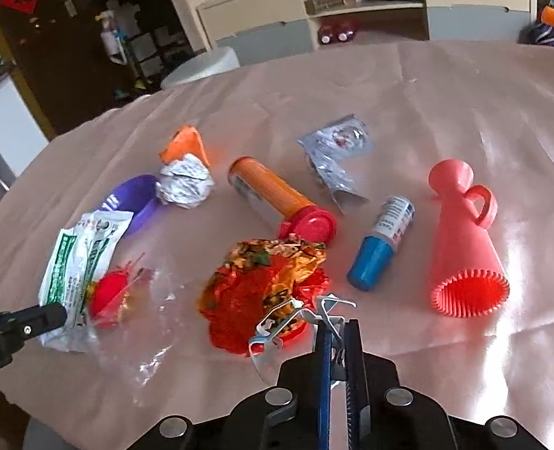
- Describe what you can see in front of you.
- I see a pinkish-brown surface scattered with small items, including crinkled foil and wrappers, an orange tube, a small cylinder with a blue end and a cone-shaped object with a handle. My dark gripper reaches in from the bottom edge. Some furniture is visible in the background.
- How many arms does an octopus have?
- Eight arms.
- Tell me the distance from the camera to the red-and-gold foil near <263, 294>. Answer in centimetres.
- Approx. 14.8 cm.
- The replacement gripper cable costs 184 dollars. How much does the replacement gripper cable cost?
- The replacement gripper cable costs 184 dollars.
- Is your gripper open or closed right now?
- It looks mostly closed.
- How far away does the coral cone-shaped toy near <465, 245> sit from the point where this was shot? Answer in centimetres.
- Approx. 13.2 cm.
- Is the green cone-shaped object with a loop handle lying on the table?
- It is there, but it's coral pink, not green.
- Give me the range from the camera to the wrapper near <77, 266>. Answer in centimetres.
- Approx. 23.1 cm.
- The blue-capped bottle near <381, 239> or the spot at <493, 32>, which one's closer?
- The blue-capped bottle near <381, 239>.
